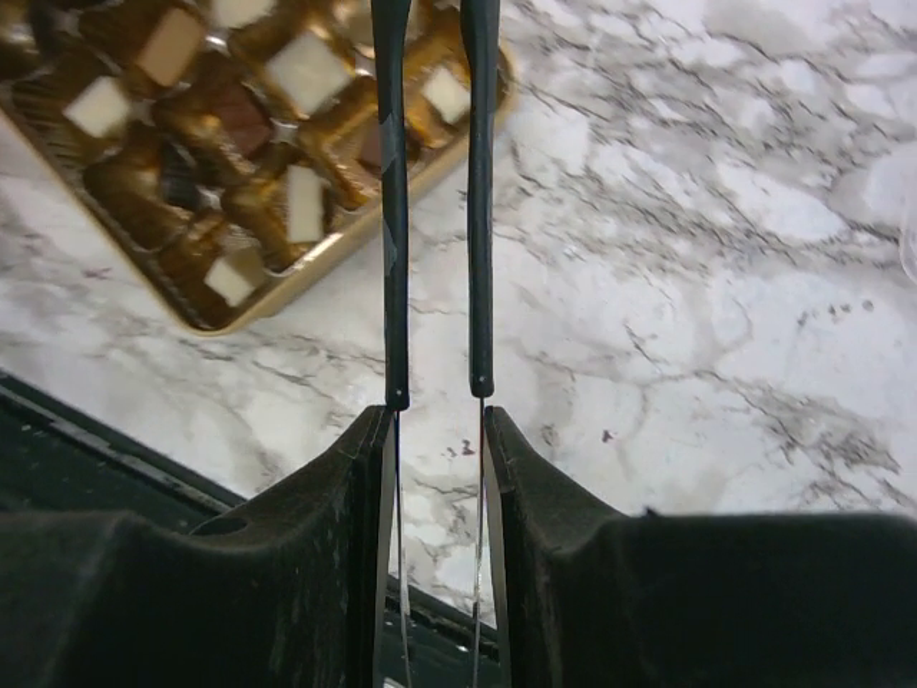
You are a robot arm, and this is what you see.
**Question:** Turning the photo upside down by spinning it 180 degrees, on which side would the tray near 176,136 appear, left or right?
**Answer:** right

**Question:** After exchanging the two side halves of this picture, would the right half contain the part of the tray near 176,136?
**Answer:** yes

